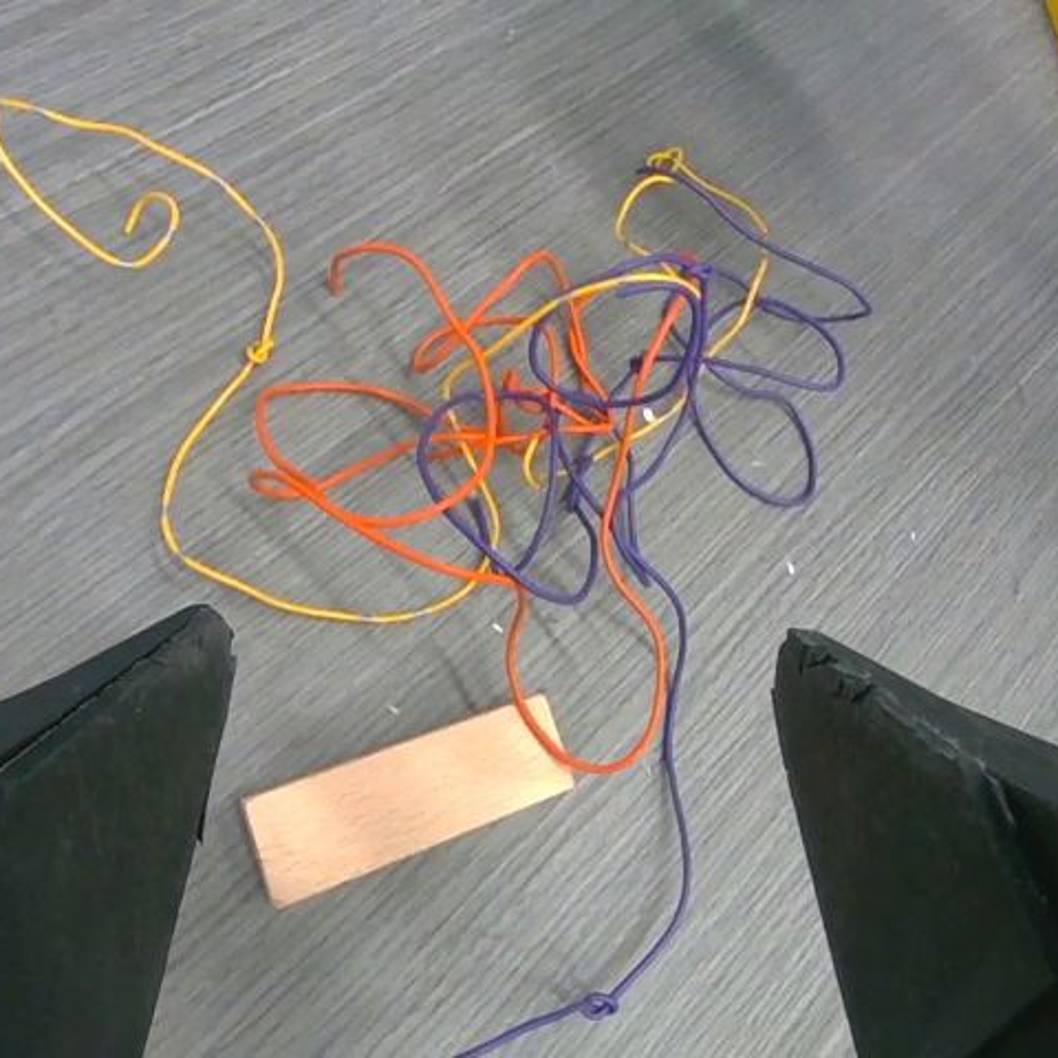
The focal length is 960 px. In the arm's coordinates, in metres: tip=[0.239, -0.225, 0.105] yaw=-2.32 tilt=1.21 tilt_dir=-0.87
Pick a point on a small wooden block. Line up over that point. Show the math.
Small wooden block: pixel (373, 810)
Spot straight below the gripper: (384, 720)
Gap right in the picture: about -0.004 m
Gap up in the picture: about -0.022 m
Picture right, in the arm's axes = (cos(yaw), sin(yaw)) = (cos(-2.32), sin(-2.32)) = (-0.681, -0.732)
Picture up, in the arm's axes = (-sin(yaw), cos(yaw)) = (0.732, -0.681)
Move = gap right * picture right + gap up * picture up = -0.004 * (-0.681, -0.732) + (-0.022) * (0.732, -0.681) = (-0.013, 0.018) m
Target = tip + move = (0.239, -0.225) + (-0.013, 0.018) = (0.226, -0.207) m
Distance to move = sqrt((-0.013)^2 + 0.018^2) = 0.022 m
Lined up before the move (within 0.02 m)? 0.022 >= 0.02, so no
